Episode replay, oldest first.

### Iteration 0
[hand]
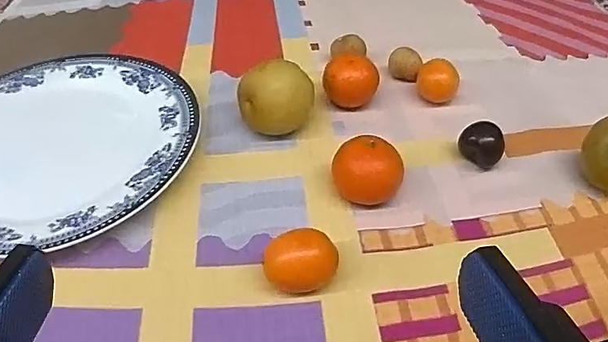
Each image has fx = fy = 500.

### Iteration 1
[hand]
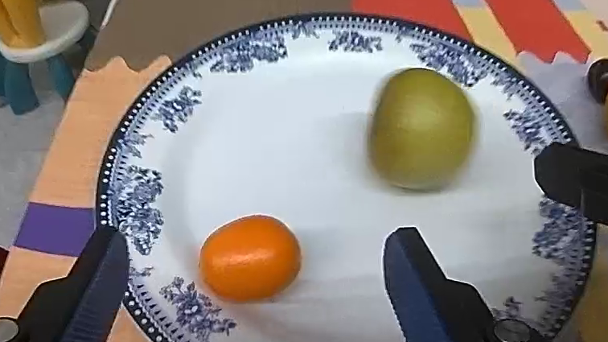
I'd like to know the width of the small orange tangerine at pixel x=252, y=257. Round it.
~3cm
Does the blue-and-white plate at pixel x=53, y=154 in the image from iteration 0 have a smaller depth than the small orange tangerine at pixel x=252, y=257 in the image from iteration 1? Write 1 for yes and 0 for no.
0
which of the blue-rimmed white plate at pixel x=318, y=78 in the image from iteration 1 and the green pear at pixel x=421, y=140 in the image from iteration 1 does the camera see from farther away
The blue-rimmed white plate
